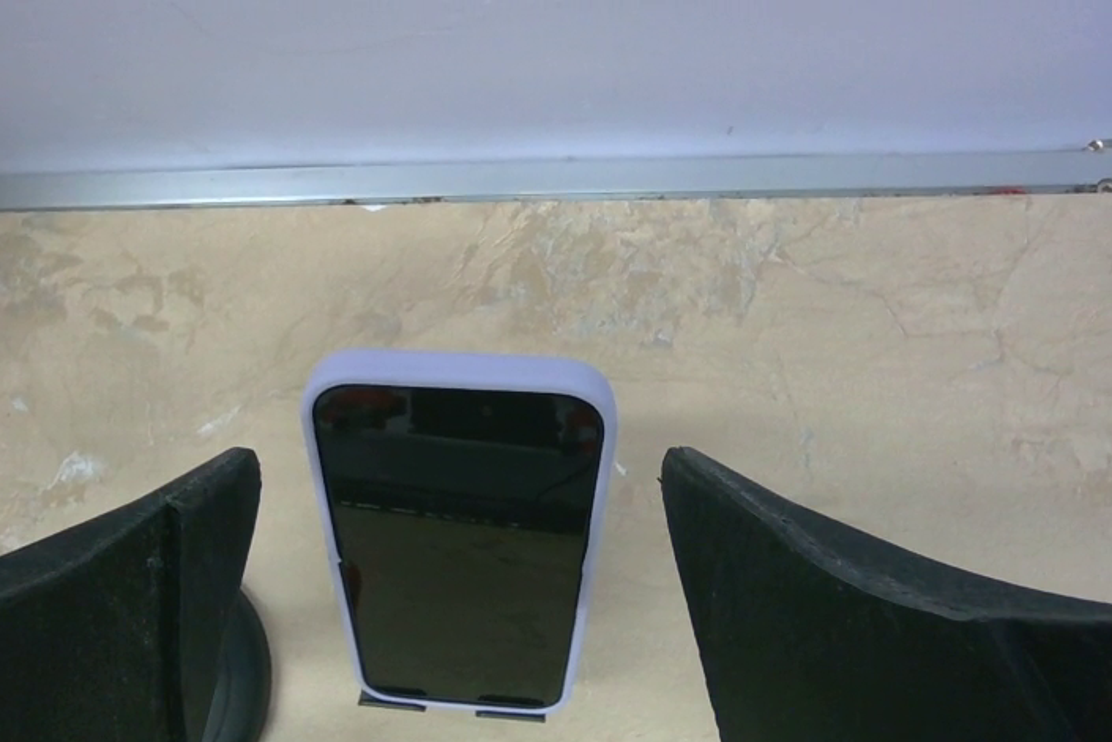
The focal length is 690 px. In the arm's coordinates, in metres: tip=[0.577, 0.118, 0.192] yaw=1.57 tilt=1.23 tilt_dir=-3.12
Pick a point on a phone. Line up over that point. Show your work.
Phone: pixel (456, 438)
Where the gripper would land: (463, 478)
Error right in the picture ≈ -0.001 m
Error up in the picture ≈ 0.008 m
Picture right, in the arm's axes = (cos(yaw), sin(yaw)) = (cos(1.57), sin(1.57)) = (0.001, 1.000)
Picture up, in the arm's axes = (-sin(yaw), cos(yaw)) = (-1.000, 0.001)
Move = error right × picture right + error up × picture up = -0.001 × (0.001, 1.000) + 0.008 × (-1.000, 0.001) = (-0.008, -0.001) m
New position = tip + move = (0.577, 0.118) + (-0.008, -0.001) = (0.569, 0.117) m
Distance to move = √((-0.008)² + (-0.001)²) = 0.008 m
Lined up already (within 0.02 m)? 0.008 < 0.02, so yes
